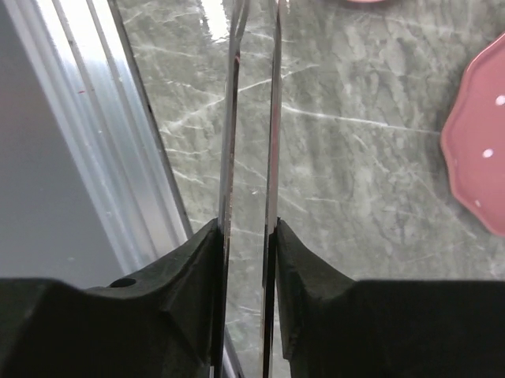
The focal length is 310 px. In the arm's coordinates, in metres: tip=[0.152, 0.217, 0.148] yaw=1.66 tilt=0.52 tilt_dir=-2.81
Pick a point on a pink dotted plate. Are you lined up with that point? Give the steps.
Pink dotted plate: at (472, 142)
Going straight down, the gripper lands at: (275, 152)
Gap right in the image ≈ 0.157 m
Gap up in the image ≈ 0.016 m
Image right, in the arm's axes = (cos(yaw), sin(yaw)) = (cos(1.66), sin(1.66)) = (-0.089, 0.996)
Image up, in the arm's axes = (-sin(yaw), cos(yaw)) = (-0.996, -0.089)
Move = gap right · image right + gap up · image up = 0.157 · (-0.089, 0.996) + 0.016 · (-0.996, -0.089) = (-0.030, 0.155) m
Target = tip + move = (0.152, 0.217) + (-0.030, 0.155) = (0.122, 0.372) m
Distance to move = √((-0.030)² + 0.155²) = 0.158 m
Lined up (within 0.02 m)? 0.158 ≥ 0.02, so no
